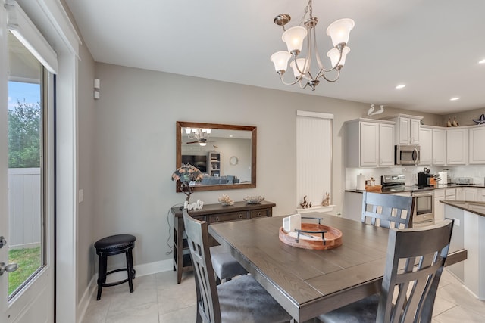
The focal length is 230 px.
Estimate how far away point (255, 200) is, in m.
3.28
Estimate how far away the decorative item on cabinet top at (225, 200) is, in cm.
314.3
